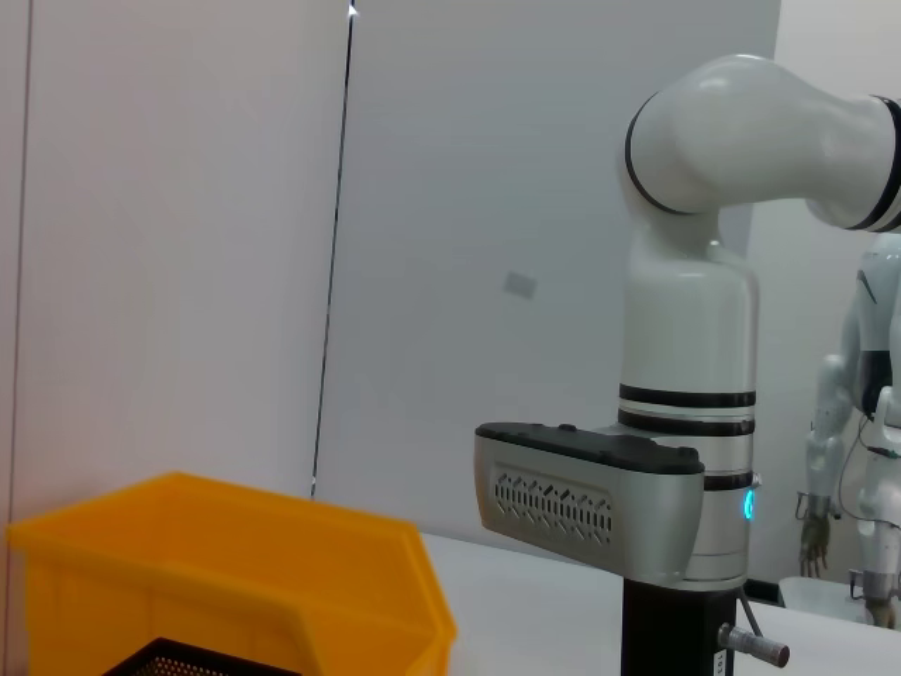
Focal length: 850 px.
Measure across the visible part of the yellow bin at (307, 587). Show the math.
Physical size ≈ 22.5 cm
Edges: (27, 574), (434, 574)
Size in the image = 434 − 27 = 407 px
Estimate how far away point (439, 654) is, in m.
0.503
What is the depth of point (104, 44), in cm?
54.5
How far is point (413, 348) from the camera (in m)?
0.862
